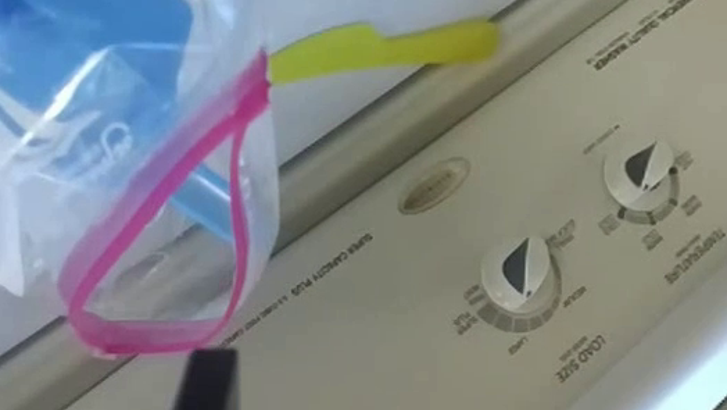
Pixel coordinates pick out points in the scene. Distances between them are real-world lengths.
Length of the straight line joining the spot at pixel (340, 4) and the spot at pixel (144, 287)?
My estimate is 6.3 in.
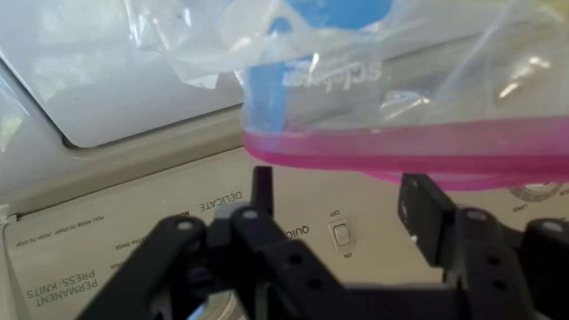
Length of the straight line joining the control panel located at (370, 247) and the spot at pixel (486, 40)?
My estimate is 7.5 in.
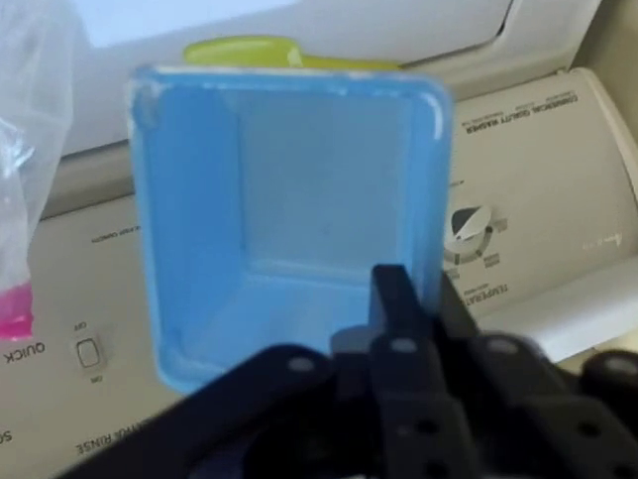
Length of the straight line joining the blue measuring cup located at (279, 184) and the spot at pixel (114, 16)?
My estimate is 8.6 in.
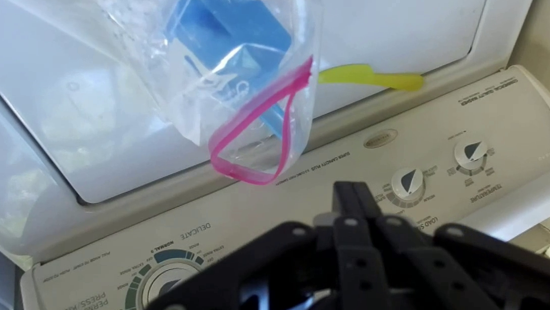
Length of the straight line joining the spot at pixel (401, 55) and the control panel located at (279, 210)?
My estimate is 9.1 in.
